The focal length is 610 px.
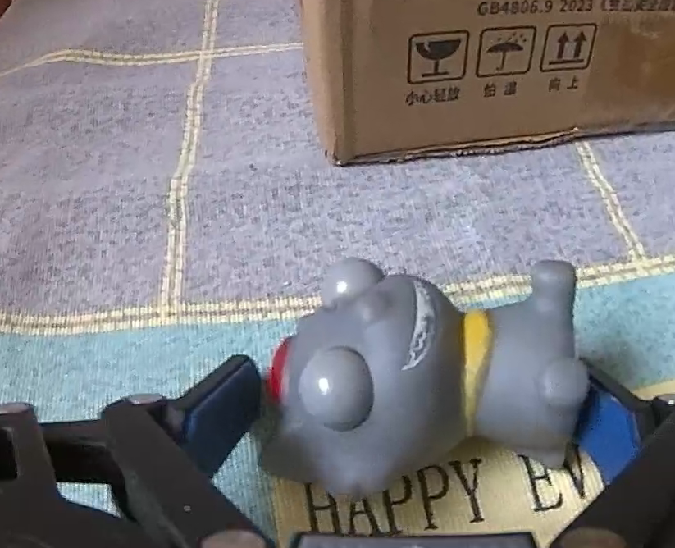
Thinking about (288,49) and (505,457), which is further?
(288,49)

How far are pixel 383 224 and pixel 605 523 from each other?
149 mm

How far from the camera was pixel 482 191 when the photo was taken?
21.0cm

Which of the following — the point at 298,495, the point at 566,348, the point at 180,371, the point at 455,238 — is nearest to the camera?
the point at 566,348

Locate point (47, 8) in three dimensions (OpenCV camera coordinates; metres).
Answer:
(-0.181, -0.154, 0.316)

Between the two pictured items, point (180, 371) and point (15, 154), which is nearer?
point (180, 371)

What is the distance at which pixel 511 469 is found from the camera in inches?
5.78

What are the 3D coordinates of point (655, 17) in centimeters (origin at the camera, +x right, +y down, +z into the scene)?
(11.4, -9.2, 18.5)

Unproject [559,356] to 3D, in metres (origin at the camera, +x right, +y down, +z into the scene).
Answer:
(0.045, 0.018, 0.120)

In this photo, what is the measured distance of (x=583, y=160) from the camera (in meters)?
0.221

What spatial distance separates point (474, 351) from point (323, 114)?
0.111m

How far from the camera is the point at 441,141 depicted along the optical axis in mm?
217

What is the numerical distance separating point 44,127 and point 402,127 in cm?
15.4

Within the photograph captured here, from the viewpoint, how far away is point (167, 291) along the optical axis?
0.617 ft

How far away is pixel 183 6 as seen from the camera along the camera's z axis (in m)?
0.305

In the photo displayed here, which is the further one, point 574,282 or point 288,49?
point 288,49

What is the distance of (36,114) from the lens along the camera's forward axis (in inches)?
9.60

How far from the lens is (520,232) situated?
0.198 m

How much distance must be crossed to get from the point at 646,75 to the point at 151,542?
22.7 centimetres

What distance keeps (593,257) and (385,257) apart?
0.069 meters

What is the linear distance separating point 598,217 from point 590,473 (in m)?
0.097

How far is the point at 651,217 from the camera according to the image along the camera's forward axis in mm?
201

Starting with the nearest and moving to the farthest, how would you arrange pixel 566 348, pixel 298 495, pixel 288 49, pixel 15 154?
pixel 566 348 → pixel 298 495 → pixel 15 154 → pixel 288 49
